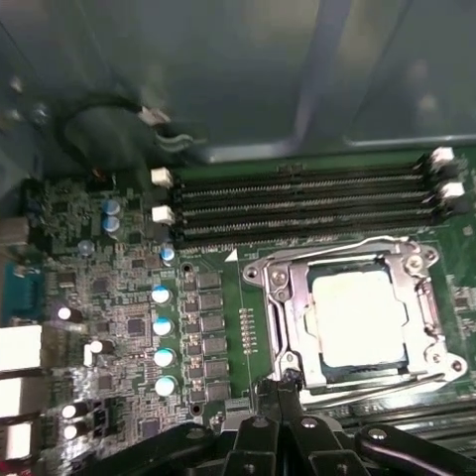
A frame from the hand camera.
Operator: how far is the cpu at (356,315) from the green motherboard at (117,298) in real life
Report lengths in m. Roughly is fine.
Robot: The distance is about 0.12m.
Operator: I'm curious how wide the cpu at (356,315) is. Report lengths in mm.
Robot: Best guess: 50mm.
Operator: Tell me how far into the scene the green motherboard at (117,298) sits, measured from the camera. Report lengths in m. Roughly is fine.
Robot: It's roughly 0.19m from the lens.
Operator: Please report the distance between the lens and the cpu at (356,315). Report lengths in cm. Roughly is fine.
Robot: Approximately 19cm.
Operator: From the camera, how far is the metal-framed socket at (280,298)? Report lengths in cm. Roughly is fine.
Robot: Around 19cm.
